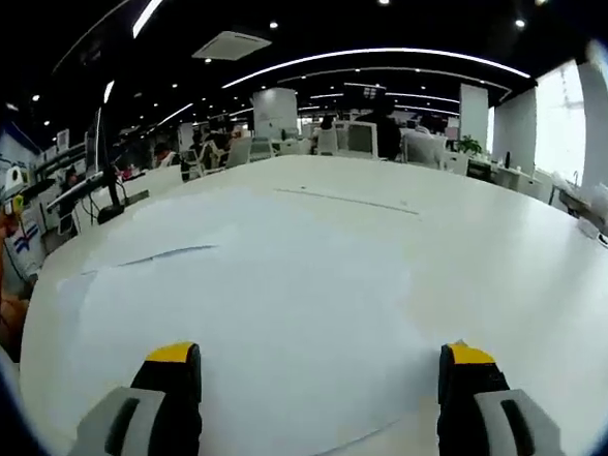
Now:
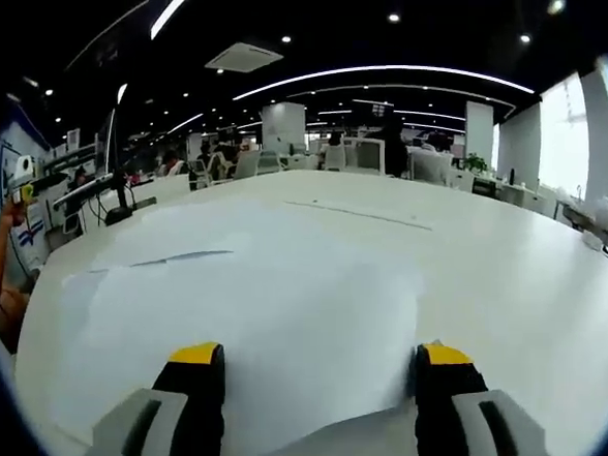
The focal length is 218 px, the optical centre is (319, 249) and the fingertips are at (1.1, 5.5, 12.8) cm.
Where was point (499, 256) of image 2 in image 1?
[495, 244]
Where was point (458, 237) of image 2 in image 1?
[450, 222]
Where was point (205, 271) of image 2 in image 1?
[194, 267]
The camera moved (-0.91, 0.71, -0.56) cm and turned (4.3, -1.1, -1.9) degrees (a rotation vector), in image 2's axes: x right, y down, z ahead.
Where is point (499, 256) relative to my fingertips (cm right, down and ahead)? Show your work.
Same point in image 1: (495, 244)
Lens distortion: too large to triangulate
Estimated depth ≈ 22.4 cm
Right of the camera ≈ 24.8 cm
Down from the camera ≈ 1.0 cm
From the fingertips = (right, down, depth) − fingertips = (24.8, 1.0, 22.4) − (1.1, 5.5, 12.8) = (23.7, -4.5, 9.6) cm
Between the fingers? no
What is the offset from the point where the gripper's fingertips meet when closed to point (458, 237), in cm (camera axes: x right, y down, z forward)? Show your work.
Same point in image 1: (450, 222)
Lens distortion: too large to triangulate
Estimated depth ≈ 28.2 cm
Right of the camera ≈ 21.0 cm
Down from the camera ≈ -1.9 cm
From the fingertips = (right, down, depth) − fingertips = (21.0, -1.9, 28.2) − (1.1, 5.5, 12.8) = (19.9, -7.4, 15.4) cm
Between the fingers? no
